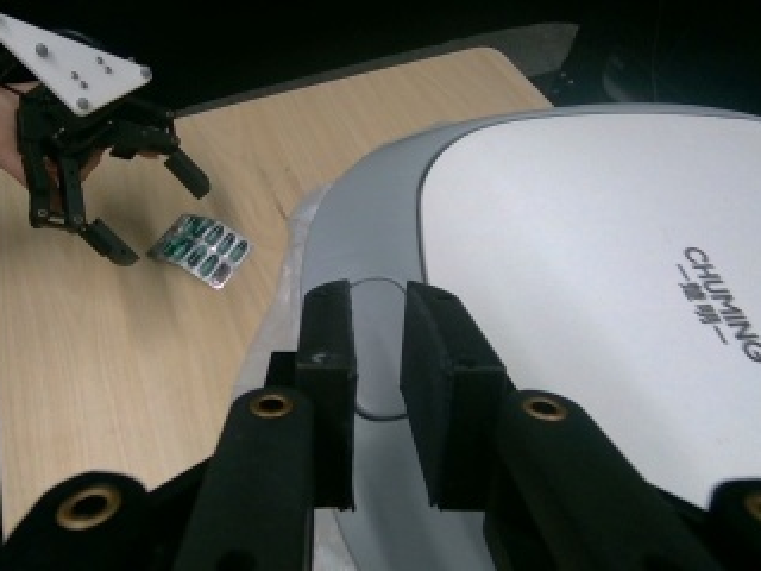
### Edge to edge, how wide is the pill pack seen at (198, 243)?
0.073 m

